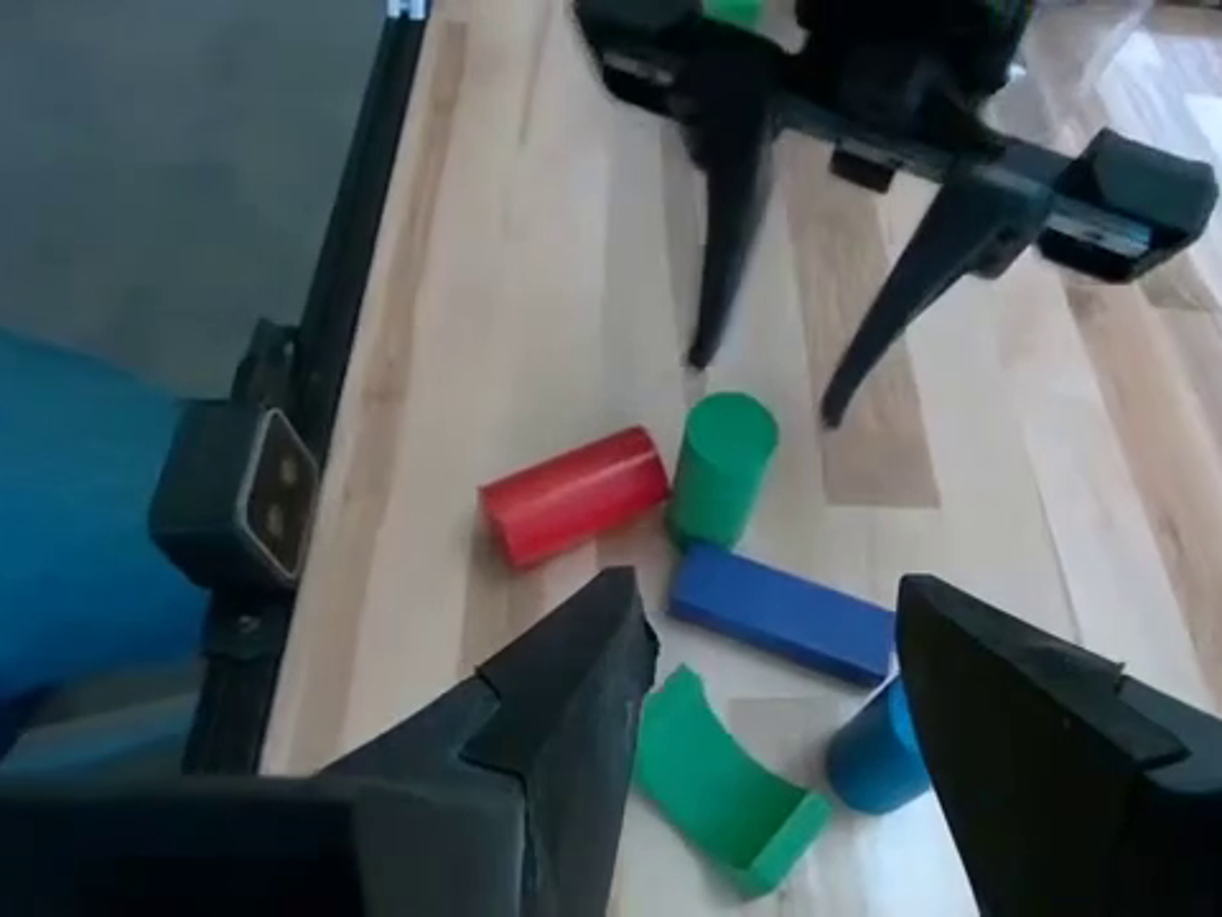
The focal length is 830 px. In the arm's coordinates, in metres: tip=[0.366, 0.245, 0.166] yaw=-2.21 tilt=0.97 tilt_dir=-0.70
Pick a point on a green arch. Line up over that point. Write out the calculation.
Green arch: pixel (724, 790)
Spot straight below the gripper: (688, 839)
Offset right in the image ≈ 0.010 m
Offset up in the image ≈ 0.013 m
Image right, in the arm's axes = (cos(yaw), sin(yaw)) = (cos(-2.21), sin(-2.21)) = (-0.597, -0.803)
Image up, in the arm's axes = (-sin(yaw), cos(yaw)) = (0.803, -0.597)
Move = offset right × image right + offset up × image up = 0.010 × (-0.597, -0.803) + 0.013 × (0.803, -0.597) = (0.004, -0.016) m
Goal = tip + move = (0.366, 0.245) + (0.004, -0.016) = (0.370, 0.229) m
Distance to move = √(0.004² + (-0.016)²) = 0.016 m
Lined up before moving (within 0.02 m)? 0.016 < 0.02, so yes
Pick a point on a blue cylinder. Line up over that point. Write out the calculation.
Blue cylinder: pixel (889, 747)
Spot straight below the gripper: (688, 839)
Offset right in the image ≈ 0.050 m
Offset up in the image ≈ 0.016 m
Image right, in the arm's axes = (cos(yaw), sin(yaw)) = (cos(-2.21), sin(-2.21)) = (-0.597, -0.803)
Image up, in the arm's axes = (-sin(yaw), cos(yaw)) = (0.803, -0.597)
Move = offset right × image right + offset up × image up = 0.050 × (-0.597, -0.803) + 0.016 × (0.803, -0.597) = (-0.017, -0.050) m
Goal = tip + move = (0.366, 0.245) + (-0.017, -0.050) = (0.349, 0.195) m
Distance to move = √((-0.017)² + (-0.050)²) = 0.053 m
Lined up before moving (within 0.02 m)? 0.053 ≥ 0.02, so no
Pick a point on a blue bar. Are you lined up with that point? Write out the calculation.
Blue bar: pixel (782, 612)
Spot straight below the gripper: (688, 839)
Offset right in the image ≈ 0.030 m
Offset up in the image ≈ 0.068 m
Image right, in the arm's axes = (cos(yaw), sin(yaw)) = (cos(-2.21), sin(-2.21)) = (-0.597, -0.803)
Image up, in the arm's axes = (-sin(yaw), cos(yaw)) = (0.803, -0.597)
Move = offset right × image right + offset up × image up = 0.030 × (-0.597, -0.803) + 0.068 × (0.803, -0.597) = (0.037, -0.065) m
Goal = tip + move = (0.366, 0.245) + (0.037, -0.065) = (0.403, 0.180) m
Distance to move = √(0.037² + (-0.065)²) = 0.075 m
Lined up (within 0.02 m)? 0.075 ≥ 0.02, so no
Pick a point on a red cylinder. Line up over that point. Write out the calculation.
Red cylinder: pixel (571, 492)
Spot straight below the gripper: (688, 839)
Offset right in the image ≈ -0.042 m
Offset up in the image ≈ 0.100 m
Image right, in the arm's axes = (cos(yaw), sin(yaw)) = (cos(-2.21), sin(-2.21)) = (-0.597, -0.803)
Image up, in the arm's axes = (-sin(yaw), cos(yaw)) = (0.803, -0.597)
Move = offset right × image right + offset up × image up = -0.042 × (-0.597, -0.803) + 0.100 × (0.803, -0.597) = (0.105, -0.026) m
Goal = tip + move = (0.366, 0.245) + (0.105, -0.026) = (0.471, 0.219) m
Distance to move = √(0.105² + (-0.026)²) = 0.108 m
Lined up before moving (within 0.02 m)? 0.108 ≥ 0.02, so no
